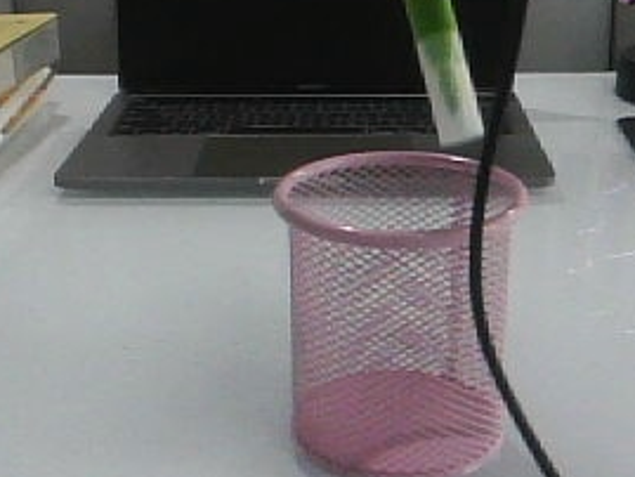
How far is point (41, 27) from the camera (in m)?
0.835
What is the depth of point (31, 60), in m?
0.818
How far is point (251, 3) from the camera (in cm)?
87.5
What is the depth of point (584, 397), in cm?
47.1
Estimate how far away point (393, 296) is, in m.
0.384
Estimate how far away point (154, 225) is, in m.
0.654
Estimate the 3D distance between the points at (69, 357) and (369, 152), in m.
0.165
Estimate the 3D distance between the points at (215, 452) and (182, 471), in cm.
1.8
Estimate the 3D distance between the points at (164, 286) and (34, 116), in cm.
32.0
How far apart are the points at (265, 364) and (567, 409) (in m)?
0.130
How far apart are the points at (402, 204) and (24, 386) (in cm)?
17.5
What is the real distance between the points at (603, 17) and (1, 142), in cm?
62.8
